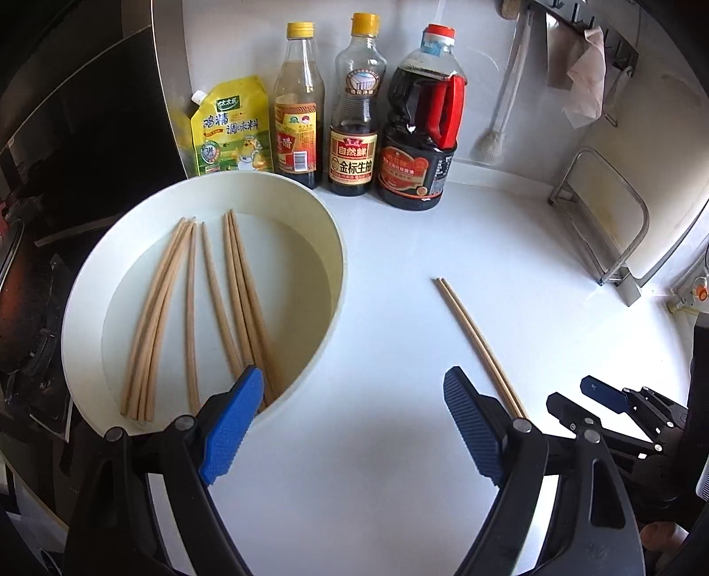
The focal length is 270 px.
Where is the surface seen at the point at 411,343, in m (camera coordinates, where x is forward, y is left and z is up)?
(0.254, -0.056, -0.045)

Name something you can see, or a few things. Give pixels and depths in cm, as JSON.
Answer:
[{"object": "bowl", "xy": [166, 353], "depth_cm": 20.1}]

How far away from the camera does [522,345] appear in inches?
10.20

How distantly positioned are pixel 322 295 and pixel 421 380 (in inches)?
4.72

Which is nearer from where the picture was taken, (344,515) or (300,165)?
(344,515)

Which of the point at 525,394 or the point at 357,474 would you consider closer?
the point at 357,474

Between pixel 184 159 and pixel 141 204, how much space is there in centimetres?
11.1

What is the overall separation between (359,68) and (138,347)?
371mm

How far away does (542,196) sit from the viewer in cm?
43.9

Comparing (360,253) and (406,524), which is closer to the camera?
(406,524)

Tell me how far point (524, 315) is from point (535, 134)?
334 millimetres

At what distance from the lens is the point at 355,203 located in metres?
0.367

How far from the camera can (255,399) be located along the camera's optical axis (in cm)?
10.2

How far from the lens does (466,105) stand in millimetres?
318

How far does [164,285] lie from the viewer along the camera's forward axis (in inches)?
9.19

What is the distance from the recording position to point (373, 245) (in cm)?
32.2

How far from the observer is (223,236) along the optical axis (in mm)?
282

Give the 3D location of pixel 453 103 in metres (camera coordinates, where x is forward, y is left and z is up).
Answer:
(0.231, -0.111, 0.214)
